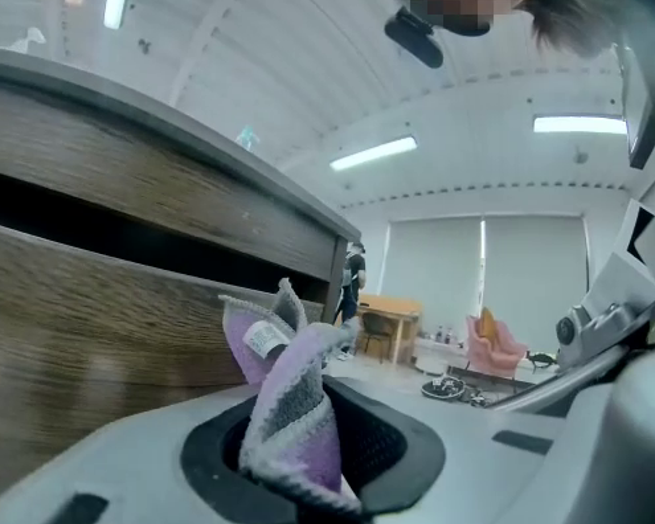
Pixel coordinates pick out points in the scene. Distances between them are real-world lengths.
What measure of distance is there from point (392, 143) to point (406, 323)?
250.6 cm

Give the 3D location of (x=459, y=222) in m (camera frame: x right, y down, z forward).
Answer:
(2.369, -0.722, 3.309)

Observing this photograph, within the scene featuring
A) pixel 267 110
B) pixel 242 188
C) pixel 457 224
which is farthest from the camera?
pixel 457 224

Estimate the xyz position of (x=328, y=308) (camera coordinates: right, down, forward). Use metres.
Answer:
(0.002, 0.049, 0.206)

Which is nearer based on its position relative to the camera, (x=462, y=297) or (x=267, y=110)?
(x=267, y=110)

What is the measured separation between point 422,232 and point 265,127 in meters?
3.233

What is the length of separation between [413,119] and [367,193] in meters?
1.987

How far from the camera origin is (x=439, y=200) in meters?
3.498

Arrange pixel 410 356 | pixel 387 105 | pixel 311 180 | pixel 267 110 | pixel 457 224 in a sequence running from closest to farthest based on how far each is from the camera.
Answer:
1. pixel 387 105
2. pixel 267 110
3. pixel 410 356
4. pixel 457 224
5. pixel 311 180

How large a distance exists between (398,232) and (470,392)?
10.154 feet

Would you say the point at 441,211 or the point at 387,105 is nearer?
the point at 387,105

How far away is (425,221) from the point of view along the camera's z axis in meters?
3.712

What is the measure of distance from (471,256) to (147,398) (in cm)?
395.2

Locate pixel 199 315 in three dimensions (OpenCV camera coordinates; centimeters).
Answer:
(-8.2, 3.4, 11.0)

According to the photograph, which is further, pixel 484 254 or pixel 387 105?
pixel 484 254

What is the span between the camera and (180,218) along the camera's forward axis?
0.326 feet

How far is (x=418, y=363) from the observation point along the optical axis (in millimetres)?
2558

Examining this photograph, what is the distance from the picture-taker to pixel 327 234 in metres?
0.205

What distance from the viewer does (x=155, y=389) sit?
0.083 metres

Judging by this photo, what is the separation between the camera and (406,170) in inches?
122.20

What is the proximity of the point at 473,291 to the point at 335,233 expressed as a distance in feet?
12.002

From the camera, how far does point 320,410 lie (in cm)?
7.7

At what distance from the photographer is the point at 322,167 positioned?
3.409 metres
